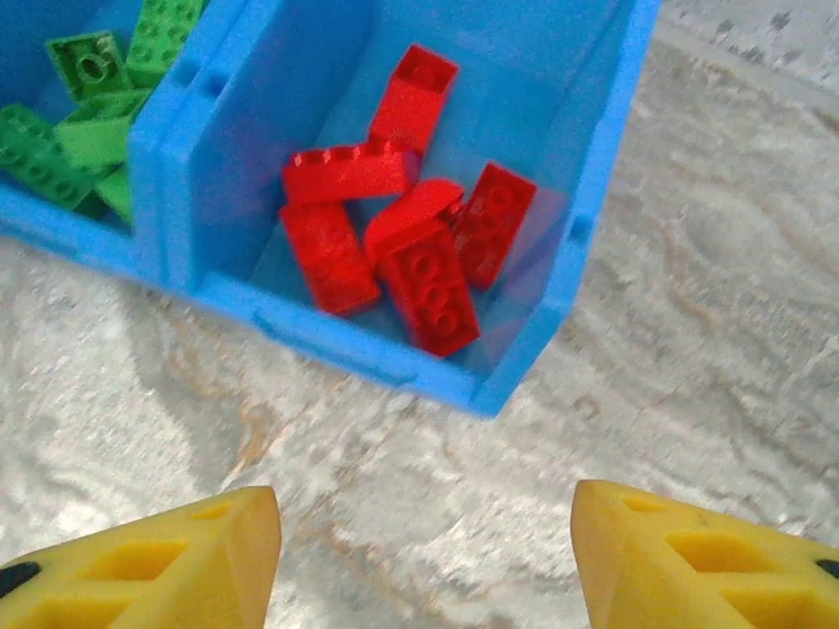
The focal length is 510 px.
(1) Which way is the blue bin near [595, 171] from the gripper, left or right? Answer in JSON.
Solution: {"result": "right"}
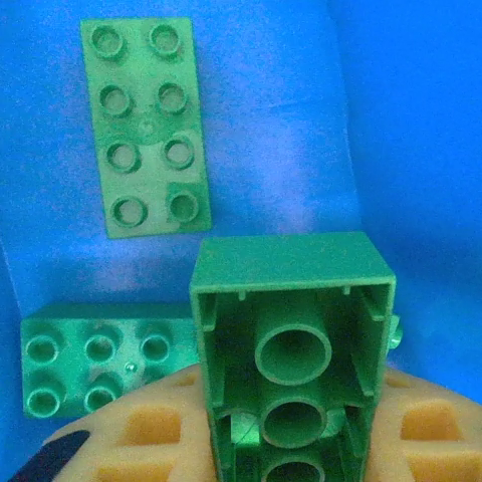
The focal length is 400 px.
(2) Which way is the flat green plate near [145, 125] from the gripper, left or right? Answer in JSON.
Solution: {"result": "left"}
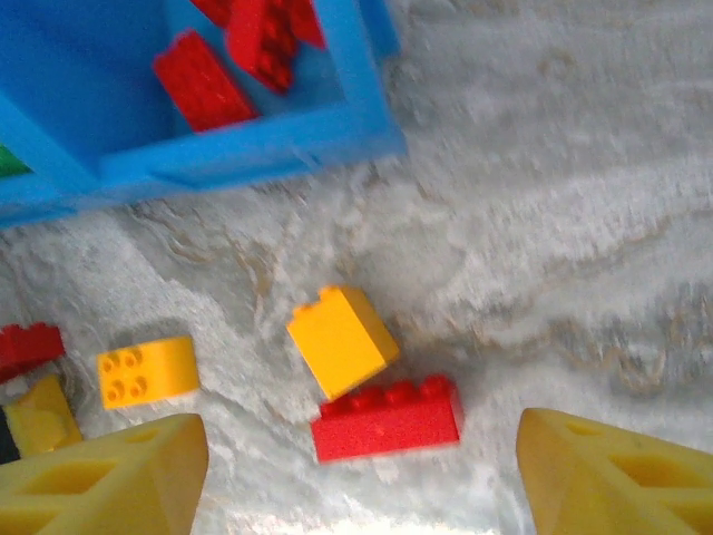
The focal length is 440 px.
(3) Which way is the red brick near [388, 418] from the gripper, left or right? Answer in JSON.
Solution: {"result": "right"}
